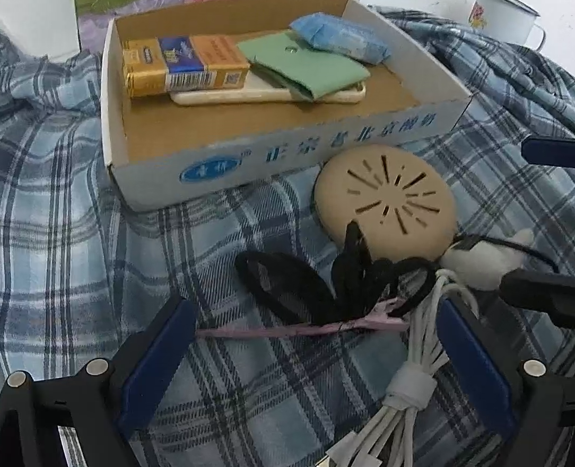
Work out which of the enamel mug near (507, 13) and the thin pink strip near (295, 331) is closer to the camera.
Answer: The thin pink strip.
Estimate the real-world distance between the enamel mug near (507, 13) and the thin pink strip near (295, 331). (Unit: centimeters)
Answer: 47.7 centimeters.
depth of the blue tissue packet near (343, 37)
(Unit: centimeters)
Answer: 22.1 centimeters.
how far is the blue tissue packet near (343, 37) from the yellow-and-blue pack near (184, 63) in real life
(Unit: centimeters)
Answer: 12.6 centimeters.
Estimate, in the real 3D scene, the distance from the green pouch near (311, 69) to the cardboard tray near (263, 164). (Unit: centimeters)
Answer: 9.7 centimeters.
nearer the camera? the green pouch near (311, 69) or pixel (225, 286)
Answer: Pixel (225, 286).
